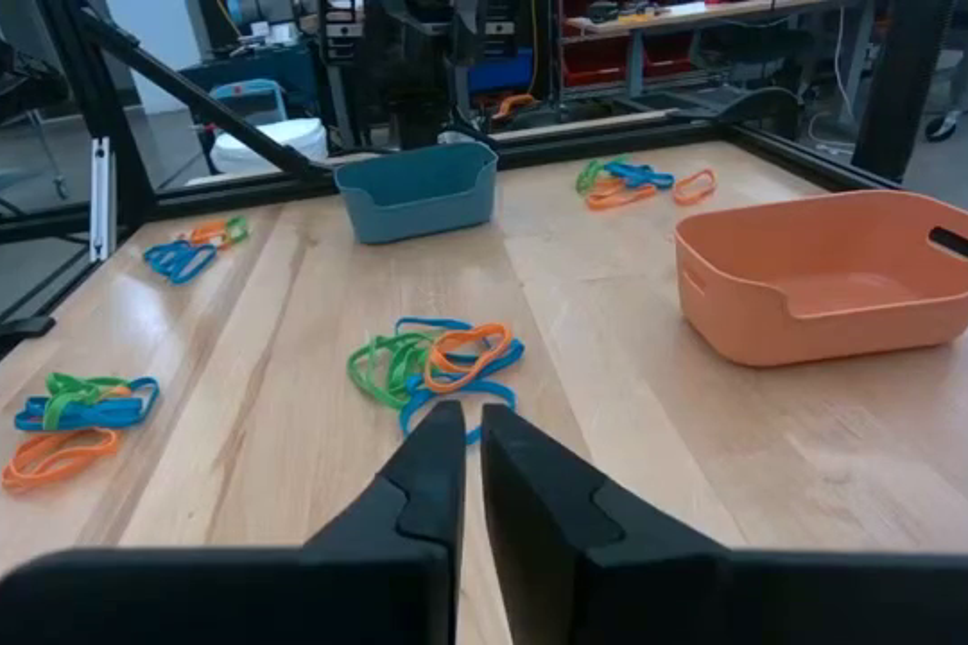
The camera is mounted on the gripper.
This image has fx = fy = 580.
Robot self-check: advance 60 cm in gripper direction; still short of the orange basket @ [845, 275]?
No.
The blue basket @ [431, 205] closer than 60 cm to the fingertips?
Yes.
In the left-right direction, how far is the orange basket @ [845, 275] from the fingers? [centimeters]
Right by 27.0 cm.
